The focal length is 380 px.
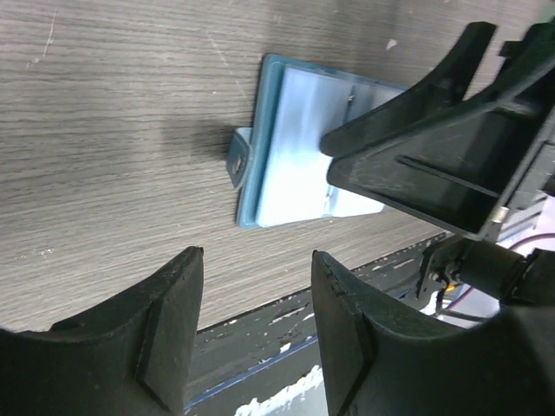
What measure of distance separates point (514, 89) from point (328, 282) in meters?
0.122

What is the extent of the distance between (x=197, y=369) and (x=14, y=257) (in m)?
0.152

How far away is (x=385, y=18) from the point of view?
0.839ft

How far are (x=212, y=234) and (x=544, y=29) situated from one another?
0.627ft

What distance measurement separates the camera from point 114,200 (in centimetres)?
18.0

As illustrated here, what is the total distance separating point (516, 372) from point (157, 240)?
19.1 cm

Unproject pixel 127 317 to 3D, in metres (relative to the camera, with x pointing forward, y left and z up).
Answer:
(0.079, 0.032, -0.024)

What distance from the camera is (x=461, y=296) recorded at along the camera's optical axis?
54.6 cm

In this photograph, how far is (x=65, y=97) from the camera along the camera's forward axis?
151 mm

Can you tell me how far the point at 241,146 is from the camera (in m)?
0.191

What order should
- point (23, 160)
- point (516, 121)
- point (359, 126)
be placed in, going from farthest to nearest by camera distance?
point (359, 126) → point (516, 121) → point (23, 160)

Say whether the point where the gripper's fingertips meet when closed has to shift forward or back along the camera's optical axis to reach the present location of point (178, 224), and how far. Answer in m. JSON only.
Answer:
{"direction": "forward", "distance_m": 0.060}

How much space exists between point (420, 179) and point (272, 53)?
105mm

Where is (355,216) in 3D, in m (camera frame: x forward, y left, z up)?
(0.319, -0.065, -0.007)

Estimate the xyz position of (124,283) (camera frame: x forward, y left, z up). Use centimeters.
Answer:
(20.1, 8.4, -4.1)

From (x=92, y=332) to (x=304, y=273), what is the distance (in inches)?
9.71

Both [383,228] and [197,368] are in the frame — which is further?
[383,228]

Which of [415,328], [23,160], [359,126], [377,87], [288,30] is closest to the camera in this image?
[415,328]

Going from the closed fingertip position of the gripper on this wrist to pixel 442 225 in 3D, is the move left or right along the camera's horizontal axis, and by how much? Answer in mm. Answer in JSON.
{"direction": "right", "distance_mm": 91}

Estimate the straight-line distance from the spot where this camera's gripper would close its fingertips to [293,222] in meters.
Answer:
0.123

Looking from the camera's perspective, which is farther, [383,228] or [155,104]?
[383,228]

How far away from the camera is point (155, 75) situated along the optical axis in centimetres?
17.1

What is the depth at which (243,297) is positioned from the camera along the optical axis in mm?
267

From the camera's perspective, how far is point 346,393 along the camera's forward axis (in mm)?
87

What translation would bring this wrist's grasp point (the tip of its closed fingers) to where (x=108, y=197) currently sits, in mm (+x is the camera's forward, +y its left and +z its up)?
(28, 73, 24)

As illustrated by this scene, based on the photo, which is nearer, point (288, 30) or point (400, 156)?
point (400, 156)

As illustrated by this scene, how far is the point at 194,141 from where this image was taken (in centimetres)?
19.7
